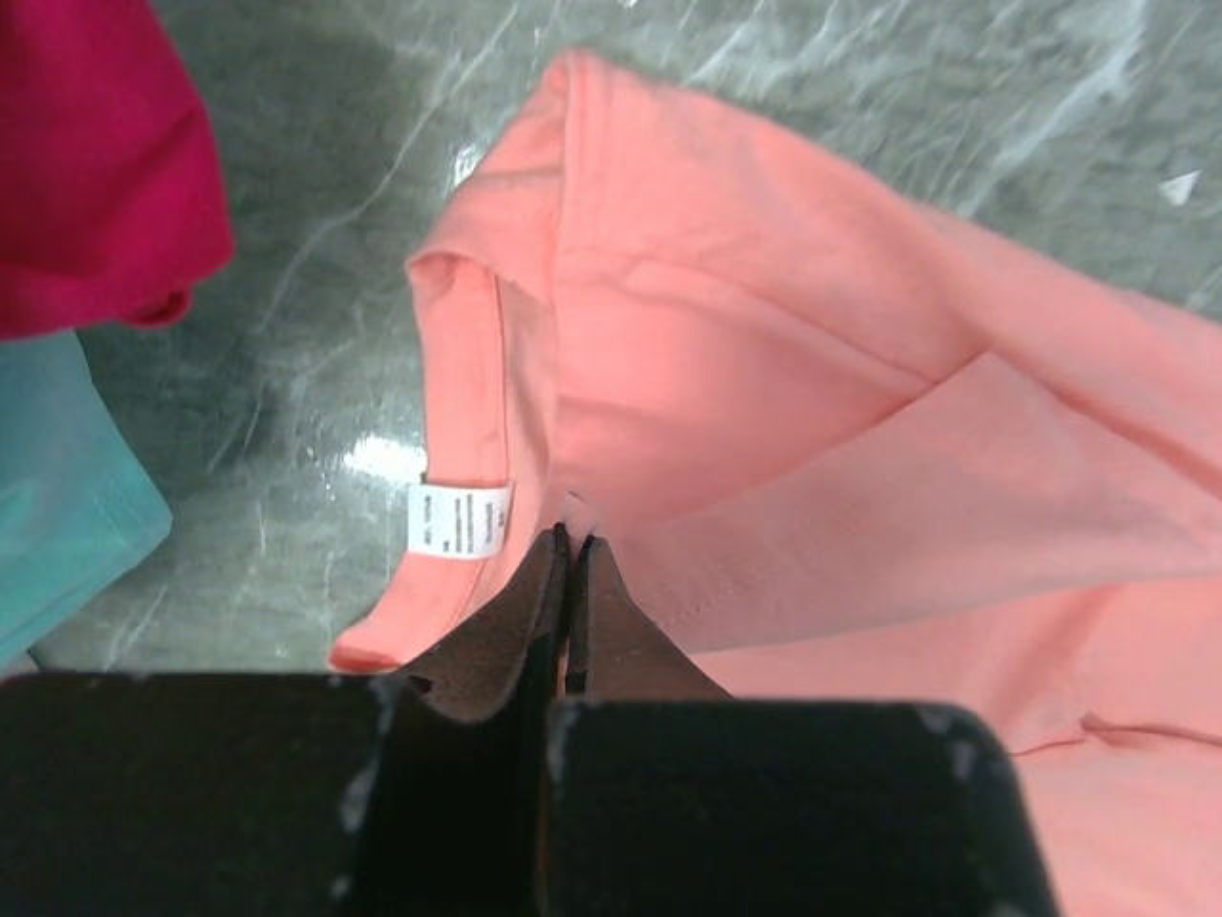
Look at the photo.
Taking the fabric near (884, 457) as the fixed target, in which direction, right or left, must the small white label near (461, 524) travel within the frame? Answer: right
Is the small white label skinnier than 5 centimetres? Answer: yes
